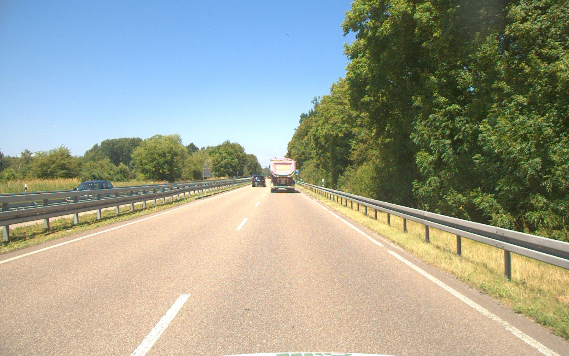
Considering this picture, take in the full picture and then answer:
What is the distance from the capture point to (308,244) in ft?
37.2

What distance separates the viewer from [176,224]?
1583 cm

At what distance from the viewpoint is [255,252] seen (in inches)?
387

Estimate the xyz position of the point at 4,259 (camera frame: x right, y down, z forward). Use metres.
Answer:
(-5.31, 1.50, 8.92)

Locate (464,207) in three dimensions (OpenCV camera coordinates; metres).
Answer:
(5.57, 0.97, 15.18)

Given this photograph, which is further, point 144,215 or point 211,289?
point 144,215

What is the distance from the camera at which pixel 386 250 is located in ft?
34.4

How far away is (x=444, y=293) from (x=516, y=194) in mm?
7117

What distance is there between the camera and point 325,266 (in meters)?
8.40

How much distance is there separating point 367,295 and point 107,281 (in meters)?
3.81

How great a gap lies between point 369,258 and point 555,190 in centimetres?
567

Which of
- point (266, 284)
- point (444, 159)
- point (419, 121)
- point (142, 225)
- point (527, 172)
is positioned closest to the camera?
point (266, 284)

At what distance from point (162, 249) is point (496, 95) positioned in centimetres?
985

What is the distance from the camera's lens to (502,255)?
32.6 ft

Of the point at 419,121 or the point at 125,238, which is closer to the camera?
the point at 125,238

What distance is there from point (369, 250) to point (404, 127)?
512 inches

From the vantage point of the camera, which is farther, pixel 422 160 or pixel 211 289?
pixel 422 160

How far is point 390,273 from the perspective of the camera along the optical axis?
25.5 ft

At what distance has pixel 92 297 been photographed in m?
6.18

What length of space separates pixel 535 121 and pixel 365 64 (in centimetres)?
1349

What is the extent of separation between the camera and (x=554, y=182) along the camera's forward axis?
1131 centimetres

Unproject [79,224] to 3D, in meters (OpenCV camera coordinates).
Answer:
(-6.65, 1.48, 15.21)

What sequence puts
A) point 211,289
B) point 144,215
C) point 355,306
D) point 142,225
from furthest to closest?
point 144,215, point 142,225, point 211,289, point 355,306
